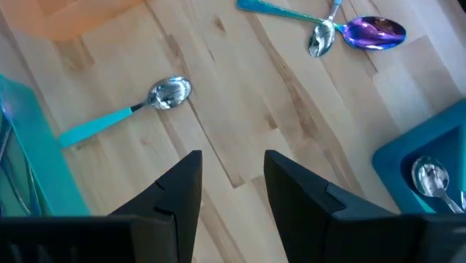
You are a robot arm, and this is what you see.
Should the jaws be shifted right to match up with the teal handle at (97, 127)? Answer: no
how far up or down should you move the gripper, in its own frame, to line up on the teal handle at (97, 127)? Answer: down 7.0 cm
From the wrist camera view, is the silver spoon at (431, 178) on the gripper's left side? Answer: no
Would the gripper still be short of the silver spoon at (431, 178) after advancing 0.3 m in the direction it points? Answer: no
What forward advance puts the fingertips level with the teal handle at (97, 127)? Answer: roughly 21.4 cm
